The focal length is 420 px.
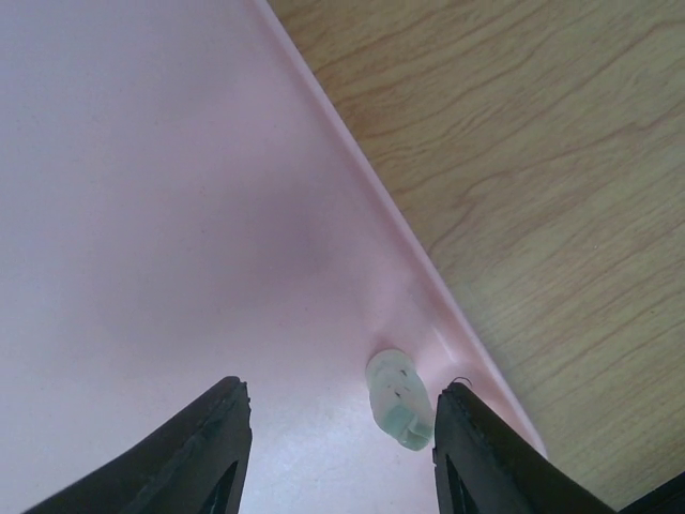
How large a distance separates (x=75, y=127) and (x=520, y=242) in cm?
14.5

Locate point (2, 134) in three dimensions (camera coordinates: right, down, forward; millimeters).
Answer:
(-104, -37, 127)

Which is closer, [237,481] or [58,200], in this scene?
[237,481]

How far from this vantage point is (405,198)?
0.135 m

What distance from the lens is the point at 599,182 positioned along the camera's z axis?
137 mm

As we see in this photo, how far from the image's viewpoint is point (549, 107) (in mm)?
134

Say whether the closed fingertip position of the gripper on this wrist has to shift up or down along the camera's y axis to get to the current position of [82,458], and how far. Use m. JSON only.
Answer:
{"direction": "down", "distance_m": 0.034}

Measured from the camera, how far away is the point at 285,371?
13.7 cm

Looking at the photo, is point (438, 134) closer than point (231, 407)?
No

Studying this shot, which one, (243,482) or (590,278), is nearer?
(243,482)

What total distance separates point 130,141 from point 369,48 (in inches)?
3.13

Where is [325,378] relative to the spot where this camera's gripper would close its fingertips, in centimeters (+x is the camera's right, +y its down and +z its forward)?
(-0.7, 0.6, 4.3)

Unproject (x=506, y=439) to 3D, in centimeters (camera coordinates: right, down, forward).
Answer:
(2.5, 2.8, 6.4)

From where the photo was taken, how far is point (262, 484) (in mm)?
141

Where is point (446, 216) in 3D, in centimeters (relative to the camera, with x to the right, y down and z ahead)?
(3.4, -1.3, 13.6)

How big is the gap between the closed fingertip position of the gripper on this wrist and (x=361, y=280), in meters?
0.048

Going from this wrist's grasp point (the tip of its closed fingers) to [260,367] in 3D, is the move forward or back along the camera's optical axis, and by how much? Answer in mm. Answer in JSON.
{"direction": "forward", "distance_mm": 42}

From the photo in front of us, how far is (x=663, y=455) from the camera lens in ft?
0.482

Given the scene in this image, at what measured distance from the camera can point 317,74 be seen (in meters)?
0.130

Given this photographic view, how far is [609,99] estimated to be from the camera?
13.4 centimetres

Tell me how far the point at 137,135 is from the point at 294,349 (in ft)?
0.273

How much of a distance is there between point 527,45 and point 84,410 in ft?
0.609

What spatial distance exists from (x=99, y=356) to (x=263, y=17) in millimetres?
118

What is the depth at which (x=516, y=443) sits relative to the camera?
0.209 feet

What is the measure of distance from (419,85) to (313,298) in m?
0.075
